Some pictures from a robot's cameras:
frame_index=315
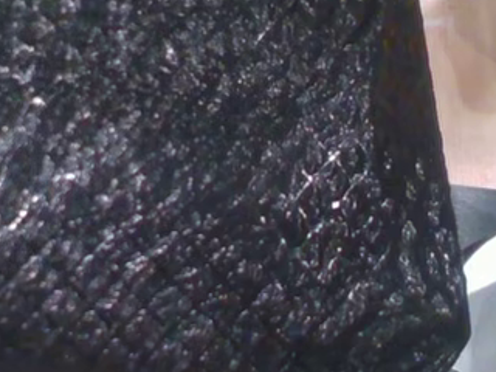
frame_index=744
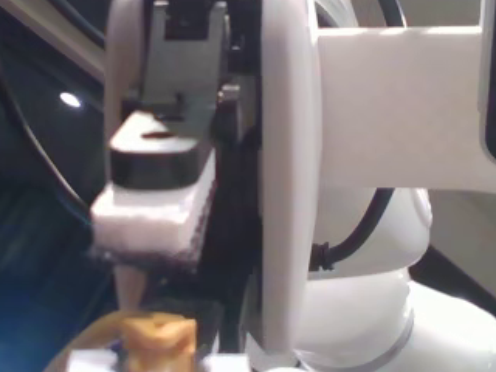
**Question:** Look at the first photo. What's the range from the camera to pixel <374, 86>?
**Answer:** 256 millimetres.

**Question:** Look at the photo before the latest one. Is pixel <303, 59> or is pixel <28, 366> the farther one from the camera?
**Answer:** The more distant is pixel <303, 59>.

